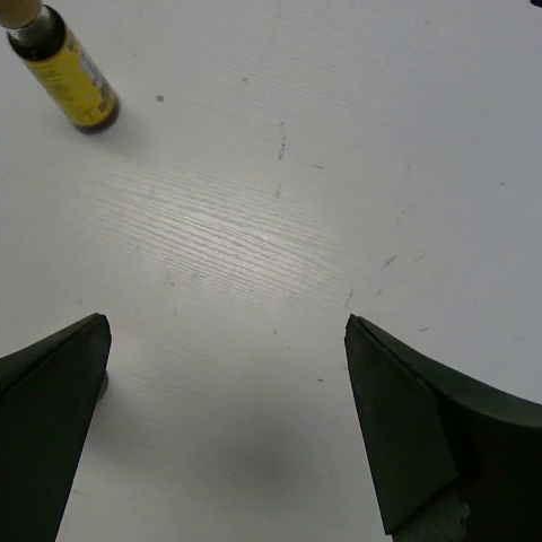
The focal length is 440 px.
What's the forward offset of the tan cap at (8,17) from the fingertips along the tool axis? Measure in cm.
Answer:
17.5
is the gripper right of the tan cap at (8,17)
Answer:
yes
